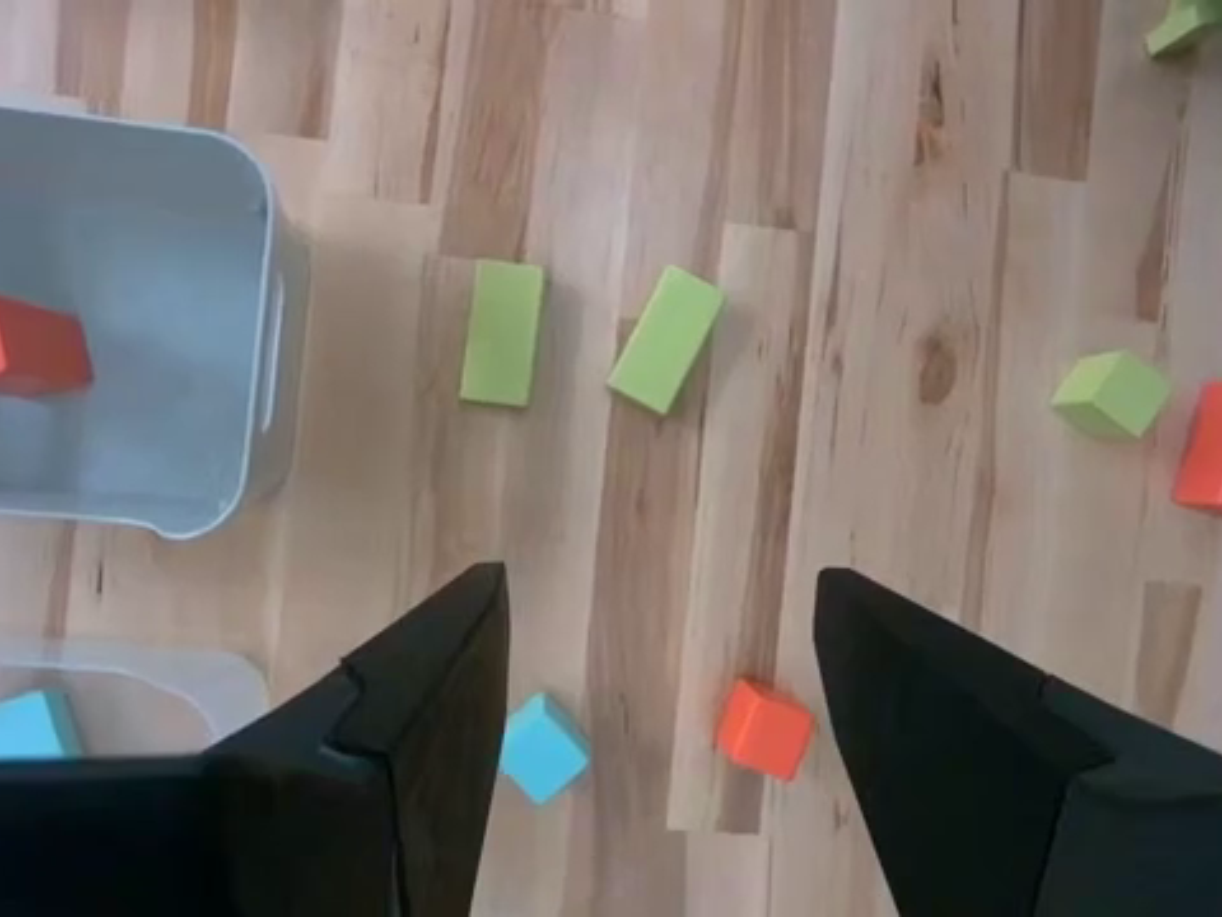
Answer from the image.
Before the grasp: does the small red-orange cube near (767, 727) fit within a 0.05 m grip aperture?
Yes.
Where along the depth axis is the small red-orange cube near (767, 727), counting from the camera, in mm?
Approx. 346 mm.
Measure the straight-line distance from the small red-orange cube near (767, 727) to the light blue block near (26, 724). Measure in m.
Approx. 0.298 m.
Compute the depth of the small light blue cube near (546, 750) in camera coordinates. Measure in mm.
Approx. 336 mm.
